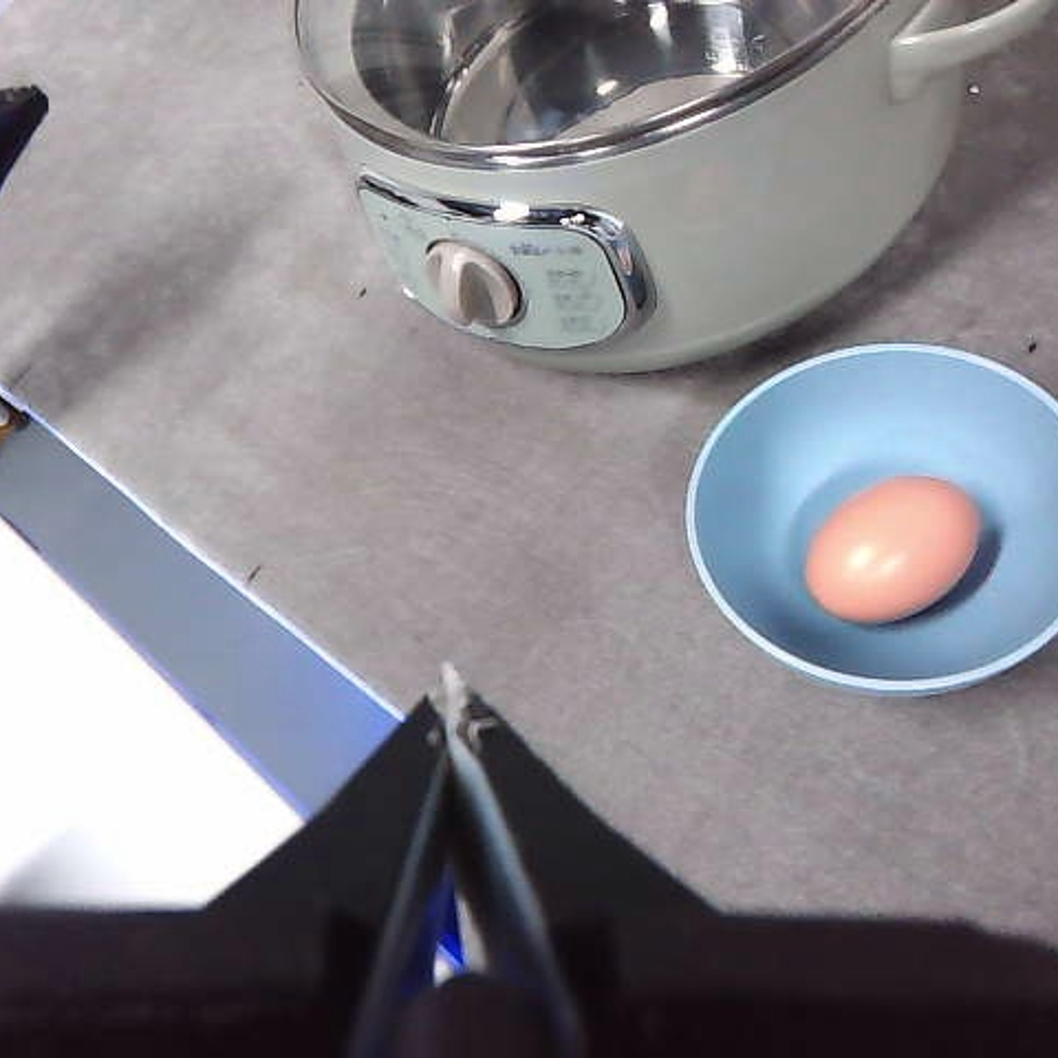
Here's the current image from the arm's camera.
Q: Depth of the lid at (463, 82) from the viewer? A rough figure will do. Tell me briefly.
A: The estimated depth of the lid at (463, 82) from the camera is 46 cm.
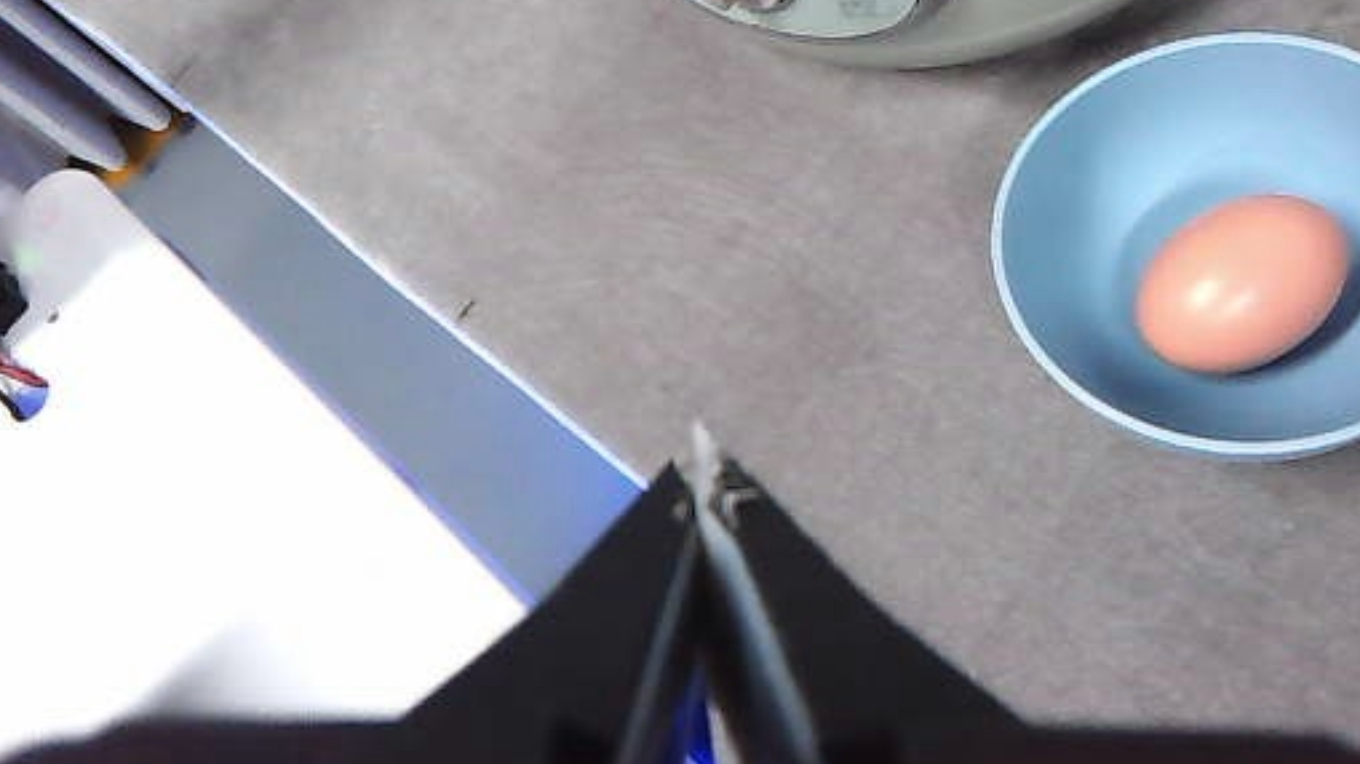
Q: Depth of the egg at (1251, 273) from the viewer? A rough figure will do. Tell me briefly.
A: The estimated depth of the egg at (1251, 273) from the camera is 32 cm.
